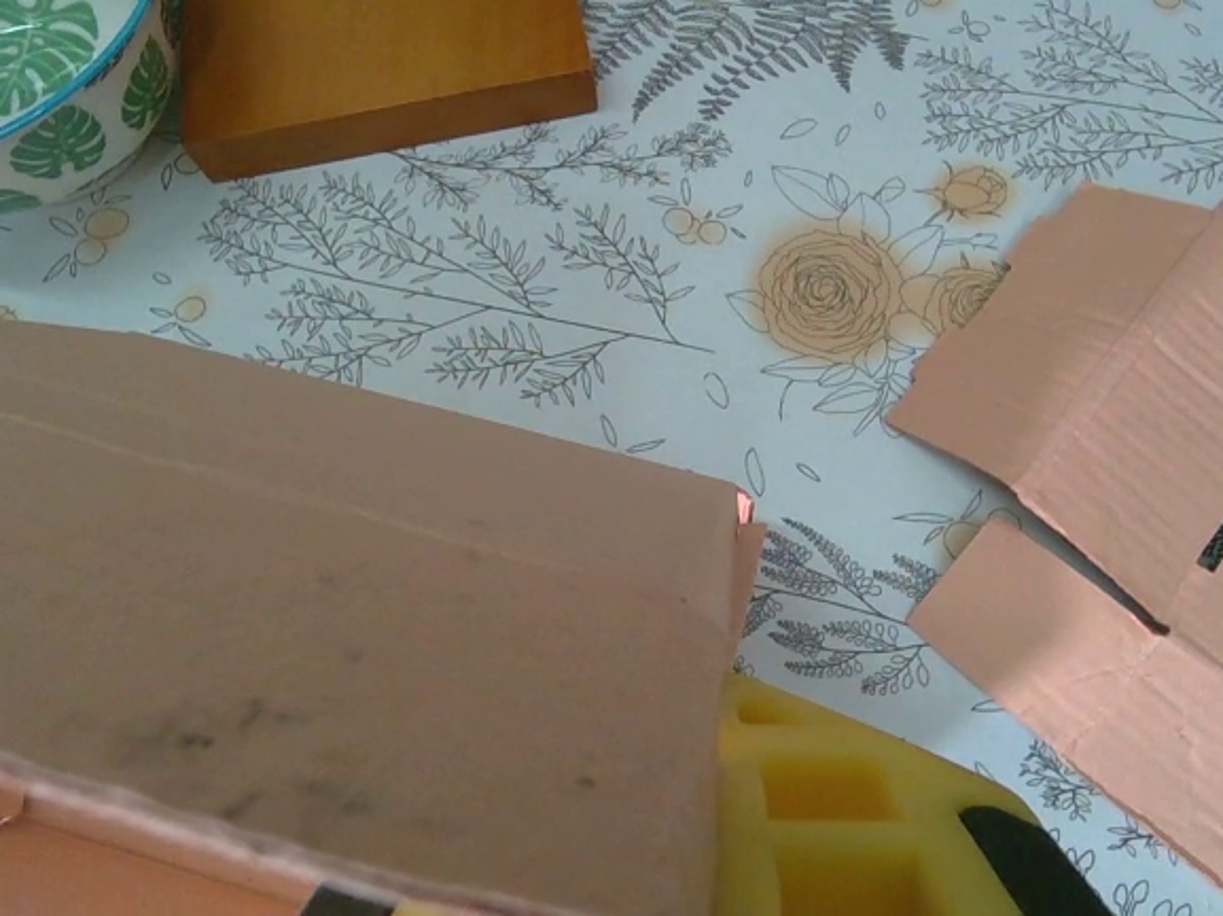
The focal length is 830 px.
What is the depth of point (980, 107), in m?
0.258
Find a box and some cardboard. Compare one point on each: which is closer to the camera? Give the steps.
Box: pixel (365, 26), depth ≈ 24.9 cm
Cardboard: pixel (1141, 380), depth ≈ 20.0 cm
Compare the depths: 20.0 < 24.9
Closer to the camera: cardboard
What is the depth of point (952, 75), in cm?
26.2
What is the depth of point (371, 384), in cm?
22.4
